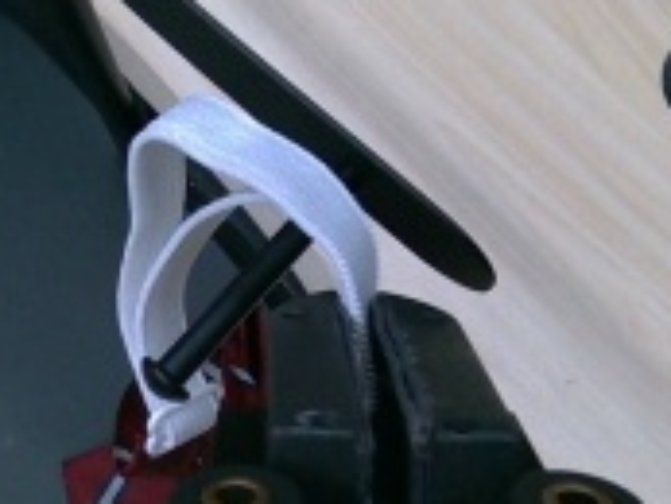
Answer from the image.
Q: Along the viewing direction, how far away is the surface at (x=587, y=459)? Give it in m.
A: 0.294 m.
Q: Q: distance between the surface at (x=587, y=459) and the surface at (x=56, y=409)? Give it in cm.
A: 18.4 cm.
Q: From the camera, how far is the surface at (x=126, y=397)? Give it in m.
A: 0.286 m.
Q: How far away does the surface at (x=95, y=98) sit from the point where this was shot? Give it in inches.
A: 12.3 in.
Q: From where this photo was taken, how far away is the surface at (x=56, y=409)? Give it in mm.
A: 283 mm.
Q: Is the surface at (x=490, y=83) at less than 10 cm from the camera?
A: No.
